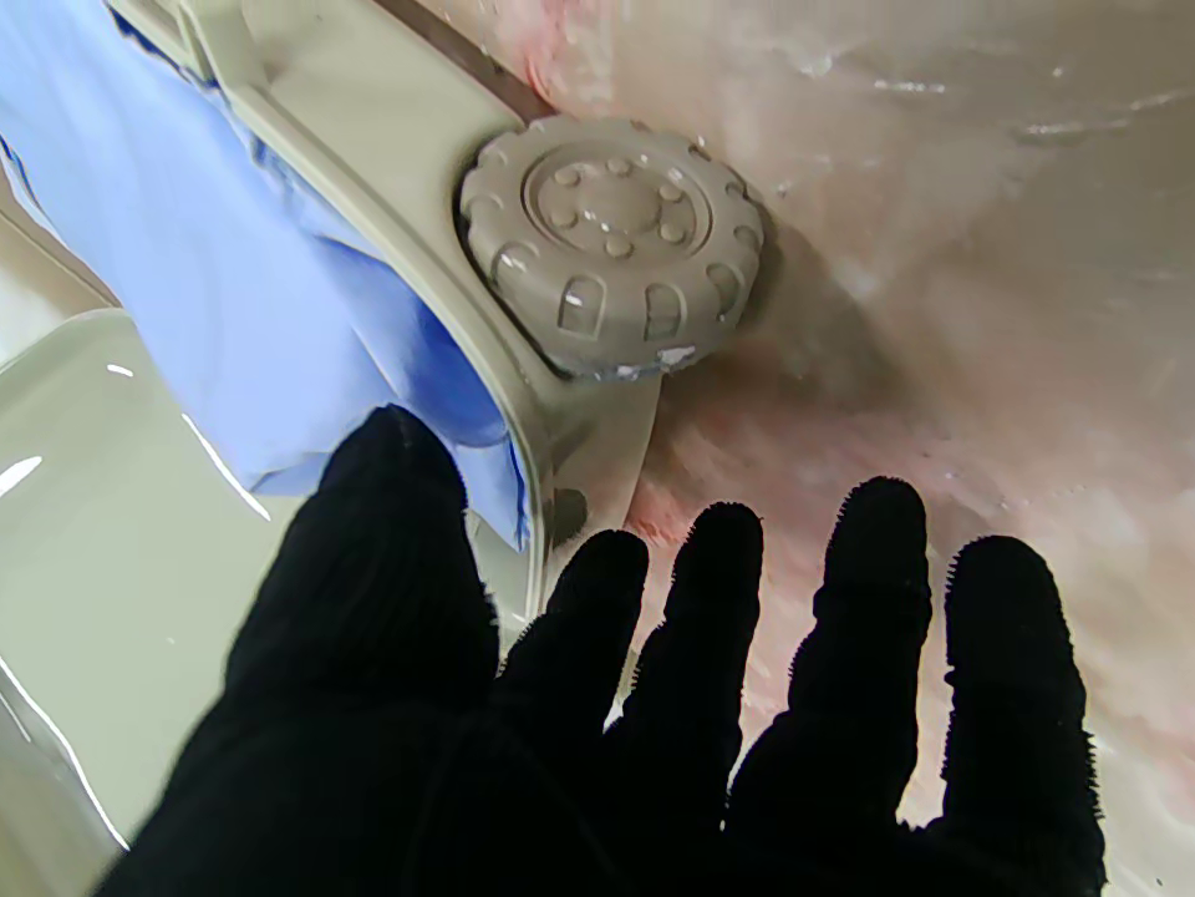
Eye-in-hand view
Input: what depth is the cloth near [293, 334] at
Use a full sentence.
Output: Looking through the camera, the cloth near [293, 334] is about 14.0 centimetres away.
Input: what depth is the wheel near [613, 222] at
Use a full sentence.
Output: Looking through the camera, the wheel near [613, 222] is about 12.1 centimetres away.
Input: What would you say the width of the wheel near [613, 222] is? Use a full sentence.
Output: The wheel near [613, 222] measures 5.3 centimetres across.
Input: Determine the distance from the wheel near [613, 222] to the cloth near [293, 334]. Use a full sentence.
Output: The cloth near [293, 334] lies at a distance from the wheel near [613, 222] of about 7.0 centimetres.
